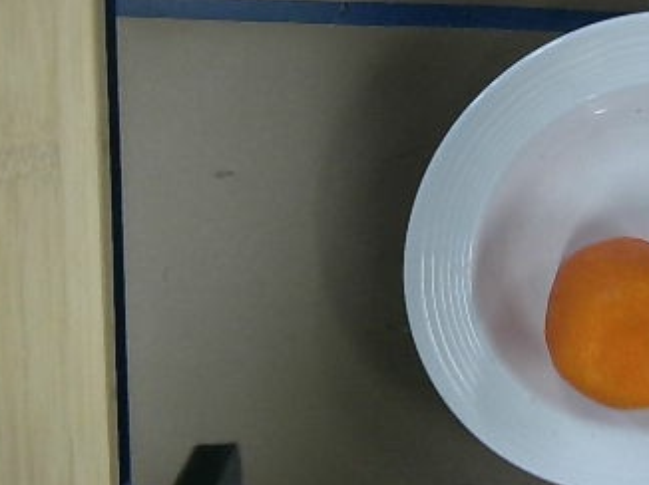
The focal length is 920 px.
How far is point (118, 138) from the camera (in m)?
0.40
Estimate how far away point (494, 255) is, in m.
0.41
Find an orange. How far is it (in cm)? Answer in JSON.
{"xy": [630, 321], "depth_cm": 36.3}
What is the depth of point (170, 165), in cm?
40.7
